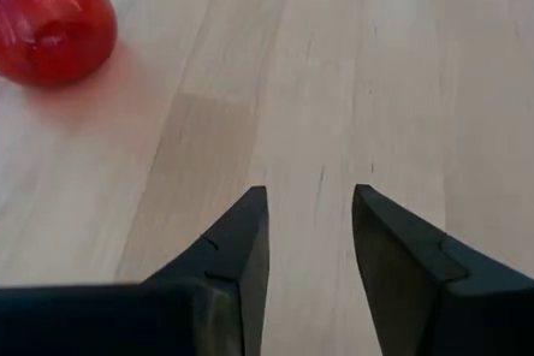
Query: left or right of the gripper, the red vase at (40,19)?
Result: left
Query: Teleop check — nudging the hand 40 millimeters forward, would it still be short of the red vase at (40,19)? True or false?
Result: True.
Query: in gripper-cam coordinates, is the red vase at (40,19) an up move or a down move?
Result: up
